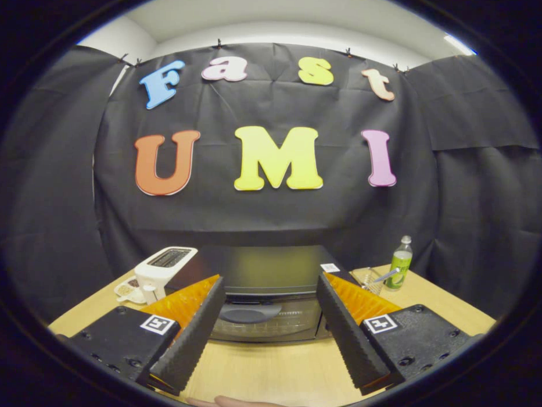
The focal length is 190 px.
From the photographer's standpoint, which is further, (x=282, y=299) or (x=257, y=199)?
(x=257, y=199)

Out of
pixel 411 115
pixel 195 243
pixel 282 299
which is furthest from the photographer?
pixel 411 115

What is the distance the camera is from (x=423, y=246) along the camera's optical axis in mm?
738

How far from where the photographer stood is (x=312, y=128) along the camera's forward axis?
0.770 metres

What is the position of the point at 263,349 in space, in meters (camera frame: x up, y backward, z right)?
(-0.333, -0.269, -0.016)

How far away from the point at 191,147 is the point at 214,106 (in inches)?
9.83

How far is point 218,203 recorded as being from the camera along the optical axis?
688 mm

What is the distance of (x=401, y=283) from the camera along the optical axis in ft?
1.330

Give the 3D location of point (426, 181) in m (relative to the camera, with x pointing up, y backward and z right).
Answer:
(0.144, -0.749, 0.816)

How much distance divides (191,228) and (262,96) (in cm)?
72.6

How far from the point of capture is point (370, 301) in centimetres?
8.8

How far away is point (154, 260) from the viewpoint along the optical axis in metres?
0.400

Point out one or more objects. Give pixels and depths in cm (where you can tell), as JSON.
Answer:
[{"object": "green bottle", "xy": [400, 264], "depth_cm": 40.4}, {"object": "white slot toaster", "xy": [164, 265], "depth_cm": 37.5}, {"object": "black toaster oven", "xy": [267, 265], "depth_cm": 34.4}, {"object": "wooden table", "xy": [267, 370]}, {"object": "small white dish", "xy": [128, 290], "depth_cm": 39.6}]

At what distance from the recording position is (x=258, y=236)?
677 mm

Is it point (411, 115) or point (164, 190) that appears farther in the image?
point (411, 115)

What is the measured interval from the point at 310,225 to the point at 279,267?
0.388 metres

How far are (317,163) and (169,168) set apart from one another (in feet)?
1.982

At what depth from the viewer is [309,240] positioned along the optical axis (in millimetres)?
694
